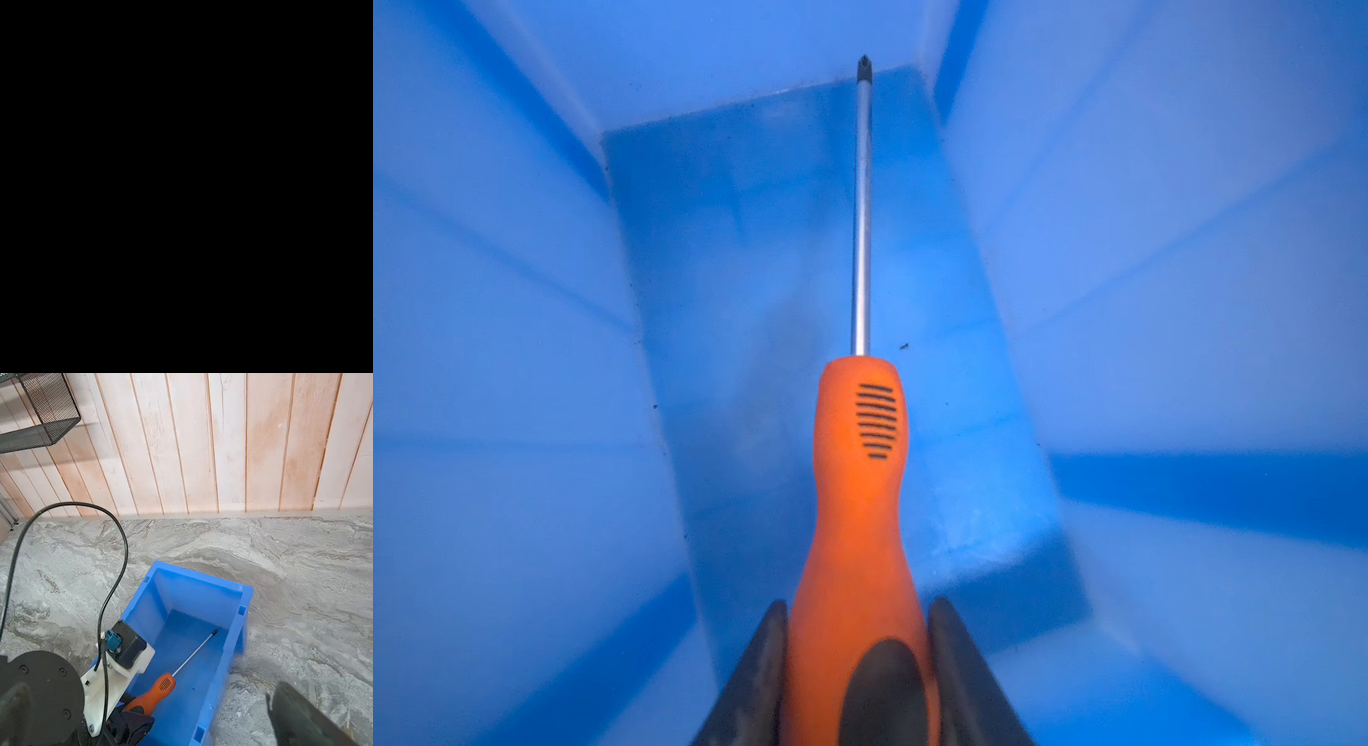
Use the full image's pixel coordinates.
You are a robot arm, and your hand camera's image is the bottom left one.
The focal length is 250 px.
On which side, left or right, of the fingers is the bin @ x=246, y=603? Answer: right
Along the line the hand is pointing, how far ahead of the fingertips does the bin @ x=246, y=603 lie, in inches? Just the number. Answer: 7.5
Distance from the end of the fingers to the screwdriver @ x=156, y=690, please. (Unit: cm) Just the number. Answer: 25.0
